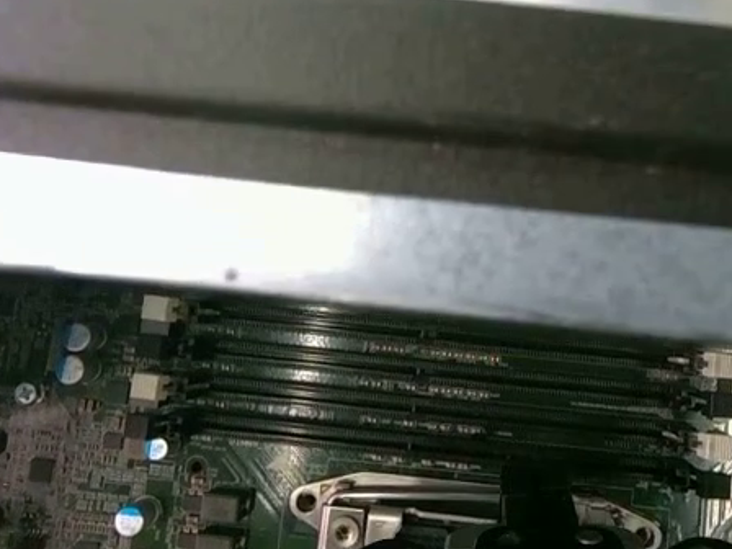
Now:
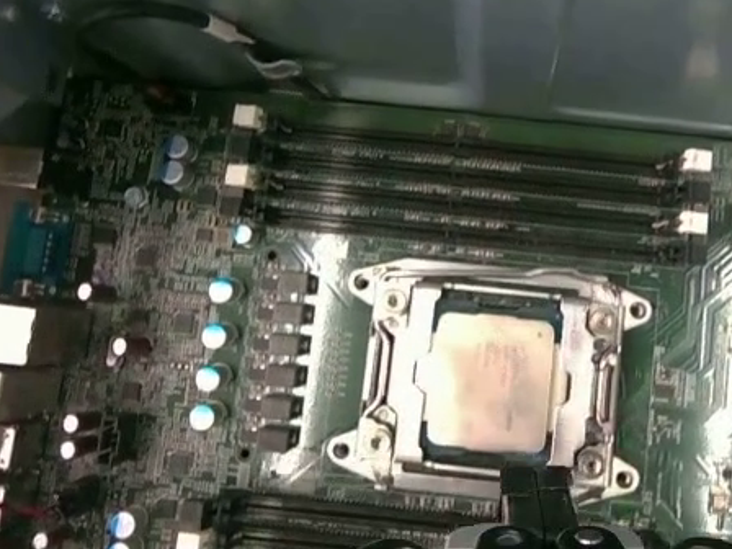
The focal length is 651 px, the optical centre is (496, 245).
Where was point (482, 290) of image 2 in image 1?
[453, 518]
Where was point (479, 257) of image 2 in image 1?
[450, 469]
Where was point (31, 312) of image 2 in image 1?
out of view
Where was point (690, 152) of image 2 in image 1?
[712, 356]
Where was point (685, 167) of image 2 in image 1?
[705, 372]
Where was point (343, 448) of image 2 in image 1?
out of view
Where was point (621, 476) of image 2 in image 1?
out of view
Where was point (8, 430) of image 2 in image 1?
out of view
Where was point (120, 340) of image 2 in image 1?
out of view
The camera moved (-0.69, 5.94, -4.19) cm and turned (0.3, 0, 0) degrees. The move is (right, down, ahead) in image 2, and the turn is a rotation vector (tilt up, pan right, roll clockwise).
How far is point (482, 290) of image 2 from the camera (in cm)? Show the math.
Match in image 1: (453, 518)
Lens distortion: small
Corrected for the turn = (453, 518) rotated by (-0.3, 0, 0) degrees = (453, 522)
Disparity in y = 522 − 290 = 232 px
Pixels from centre = 522 − 245 = 277 px
Depth = (focal length × move down − pixels from centre × move ahead) / disparity = (651 × 5.94 − 277 × (-4.19)) / 232 = (3866.94 − (-1160.63)) / 232 = 5027.57 / 232 = 21.7 cm
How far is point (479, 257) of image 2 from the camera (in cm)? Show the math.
Match in image 1: (450, 469)
Lens distortion: small
Corrected for the turn = (450, 469) rotated by (-0.3, 0, 0) degrees = (450, 473)
Disparity in y = 473 − 257 = 216 px
Pixels from centre = 473 − 245 = 228 px
Depth = (focal length × move down − pixels from centre × move ahead) / disparity = (651 × 5.94 − 228 × (-4.19)) / 216 = (3866.94 − (-955.32)) / 216 = 4822.26 / 216 = 22.3 cm
